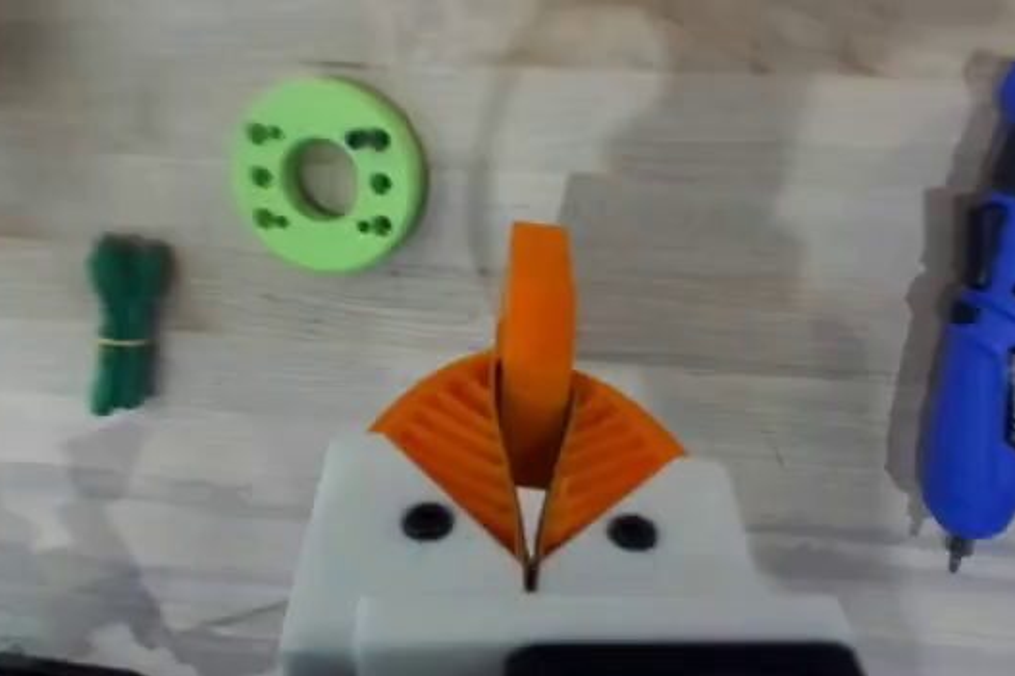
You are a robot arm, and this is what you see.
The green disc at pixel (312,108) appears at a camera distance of 31.4 centimetres.
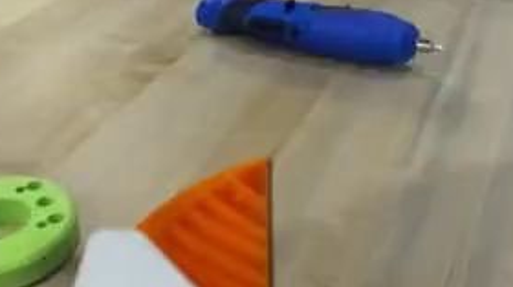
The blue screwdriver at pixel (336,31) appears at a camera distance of 57.8 centimetres.
